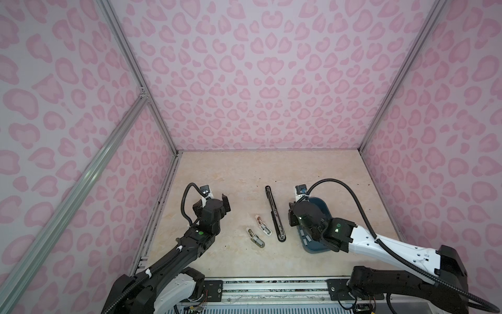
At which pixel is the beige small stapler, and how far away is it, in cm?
(253, 236), 86.5 cm
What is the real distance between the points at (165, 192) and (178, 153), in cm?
29.3
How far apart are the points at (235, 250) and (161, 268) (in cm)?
42.0
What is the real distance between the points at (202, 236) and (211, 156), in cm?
68.2
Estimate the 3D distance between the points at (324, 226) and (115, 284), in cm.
52.8
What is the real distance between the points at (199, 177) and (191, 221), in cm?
47.6
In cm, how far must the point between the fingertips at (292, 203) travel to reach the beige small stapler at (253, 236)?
24.3
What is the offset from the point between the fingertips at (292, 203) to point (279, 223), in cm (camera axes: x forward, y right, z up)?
11.4, -4.1, -11.6
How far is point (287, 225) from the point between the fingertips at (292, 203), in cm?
18.9
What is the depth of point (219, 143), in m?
1.235
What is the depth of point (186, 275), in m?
0.646
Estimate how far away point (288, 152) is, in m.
1.232
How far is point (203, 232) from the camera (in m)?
0.624
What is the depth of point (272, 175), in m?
1.113
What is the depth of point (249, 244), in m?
0.866
